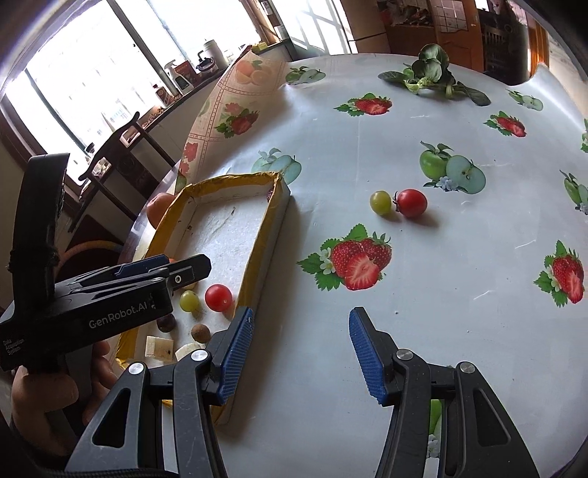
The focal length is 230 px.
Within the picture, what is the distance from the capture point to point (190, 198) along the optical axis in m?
0.339

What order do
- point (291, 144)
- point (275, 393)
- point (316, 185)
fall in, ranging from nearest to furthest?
point (275, 393) → point (316, 185) → point (291, 144)

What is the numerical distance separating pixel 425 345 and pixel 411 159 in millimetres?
219

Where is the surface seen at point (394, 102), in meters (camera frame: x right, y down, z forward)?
(0.155, -0.247, 0.289)

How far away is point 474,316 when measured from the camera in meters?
0.145

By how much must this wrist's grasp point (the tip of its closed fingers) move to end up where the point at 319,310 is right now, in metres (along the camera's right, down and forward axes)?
(0.017, 0.017, 0.076)

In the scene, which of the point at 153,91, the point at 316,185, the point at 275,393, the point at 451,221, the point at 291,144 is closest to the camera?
the point at 275,393

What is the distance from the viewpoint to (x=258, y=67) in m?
0.387

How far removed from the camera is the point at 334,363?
174 millimetres

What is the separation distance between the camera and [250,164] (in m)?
0.353

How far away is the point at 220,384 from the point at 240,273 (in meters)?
0.196

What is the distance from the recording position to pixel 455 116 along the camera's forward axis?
247 millimetres

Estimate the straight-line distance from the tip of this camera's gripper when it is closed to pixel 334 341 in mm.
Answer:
74

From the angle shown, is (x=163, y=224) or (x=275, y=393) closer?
(x=275, y=393)

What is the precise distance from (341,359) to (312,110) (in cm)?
37.3

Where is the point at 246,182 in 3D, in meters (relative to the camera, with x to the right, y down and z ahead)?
(-0.075, -0.099, 0.303)

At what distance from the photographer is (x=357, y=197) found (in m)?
0.256

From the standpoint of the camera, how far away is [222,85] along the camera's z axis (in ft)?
1.173

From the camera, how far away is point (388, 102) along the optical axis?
0.293 m

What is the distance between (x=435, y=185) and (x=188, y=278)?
268 millimetres

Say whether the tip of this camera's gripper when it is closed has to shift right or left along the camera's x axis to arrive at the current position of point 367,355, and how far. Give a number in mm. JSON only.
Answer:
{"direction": "right", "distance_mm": 27}

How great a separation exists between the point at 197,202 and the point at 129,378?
0.343 m

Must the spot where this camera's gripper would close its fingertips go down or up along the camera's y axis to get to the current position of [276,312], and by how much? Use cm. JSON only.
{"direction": "down", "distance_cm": 2.3}

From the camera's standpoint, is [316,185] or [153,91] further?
[153,91]

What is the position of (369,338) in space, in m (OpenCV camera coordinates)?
(0.029, 0.036, 0.088)

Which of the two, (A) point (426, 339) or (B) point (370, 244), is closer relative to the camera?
(A) point (426, 339)

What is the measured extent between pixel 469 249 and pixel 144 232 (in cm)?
65.4
